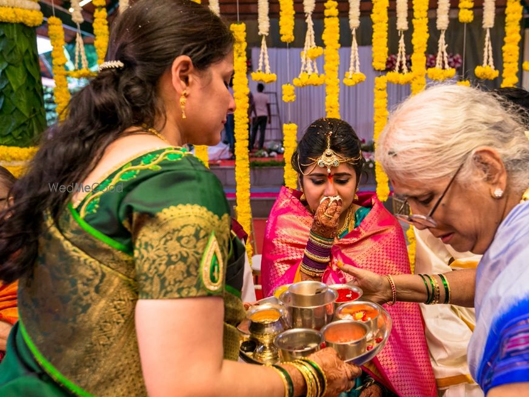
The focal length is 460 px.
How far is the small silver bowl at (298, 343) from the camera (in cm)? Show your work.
Edge pixels: (276, 349), (322, 335)
Physical size ≈ 14.7 cm
Apparent size = sqrt((322 - 276)^2 + (349 - 335)^2) = 48 px
Depth = focal length * physical size / apparent size = 460 * 14.7 / 48 = 140.9 cm
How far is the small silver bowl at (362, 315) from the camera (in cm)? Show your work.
Edge pixels: (337, 307), (380, 327)
Physical size ≈ 16.8 cm
Apparent size = sqrt((380 - 337)^2 + (327 - 307)^2) = 47 px
Depth = focal length * physical size / apparent size = 460 * 16.8 / 47 = 164.4 cm
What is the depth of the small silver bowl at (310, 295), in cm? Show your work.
Edge pixels: (289, 295), (331, 290)
Physical size ≈ 15.7 cm
Apparent size = sqrt((331 - 289)^2 + (295 - 290)^2) = 42 px
Depth = focal length * physical size / apparent size = 460 * 15.7 / 42 = 172.0 cm
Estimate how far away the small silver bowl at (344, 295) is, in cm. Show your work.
Edge pixels: (333, 289), (361, 289)
Physical size ≈ 11.2 cm
Apparent size = 361 - 333 = 28 px
Depth = focal length * physical size / apparent size = 460 * 11.2 / 28 = 184.0 cm
